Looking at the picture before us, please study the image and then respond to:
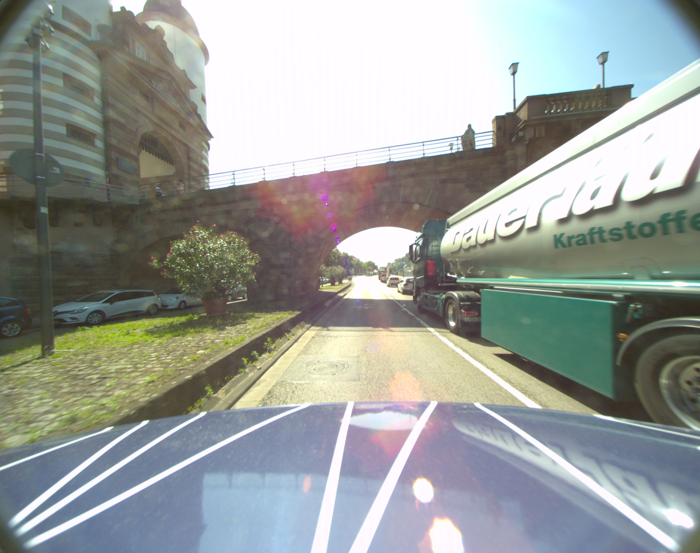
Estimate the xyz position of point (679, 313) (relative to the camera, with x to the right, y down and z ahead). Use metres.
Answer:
(2.56, 0.26, 1.92)

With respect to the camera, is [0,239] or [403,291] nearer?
[0,239]

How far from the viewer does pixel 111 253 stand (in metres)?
14.4

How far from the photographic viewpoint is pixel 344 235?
721 inches

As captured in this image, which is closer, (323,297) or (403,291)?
(323,297)

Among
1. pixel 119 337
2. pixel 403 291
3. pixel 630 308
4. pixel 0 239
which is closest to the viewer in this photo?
pixel 630 308

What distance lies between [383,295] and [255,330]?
15.7 meters

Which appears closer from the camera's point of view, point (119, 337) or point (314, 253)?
point (119, 337)

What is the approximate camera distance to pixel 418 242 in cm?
1050

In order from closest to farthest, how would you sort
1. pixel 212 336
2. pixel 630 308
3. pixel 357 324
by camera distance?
pixel 630 308, pixel 212 336, pixel 357 324

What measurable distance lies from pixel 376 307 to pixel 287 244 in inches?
240

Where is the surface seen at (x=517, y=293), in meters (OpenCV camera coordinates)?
(2.69, 0.23, 3.98)

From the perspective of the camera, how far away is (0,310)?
8.17 m

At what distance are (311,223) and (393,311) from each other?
6.67m

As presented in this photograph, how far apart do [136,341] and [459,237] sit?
827 cm

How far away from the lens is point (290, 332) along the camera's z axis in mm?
6779

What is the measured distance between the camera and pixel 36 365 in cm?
404

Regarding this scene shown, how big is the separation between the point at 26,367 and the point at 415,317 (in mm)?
10160

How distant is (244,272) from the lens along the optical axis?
26.5 feet

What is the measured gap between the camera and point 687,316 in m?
1.86

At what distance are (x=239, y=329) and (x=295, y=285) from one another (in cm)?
855

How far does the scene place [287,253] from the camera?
13.8 meters

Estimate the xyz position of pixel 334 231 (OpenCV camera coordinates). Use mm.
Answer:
(-1045, -3048, 15554)
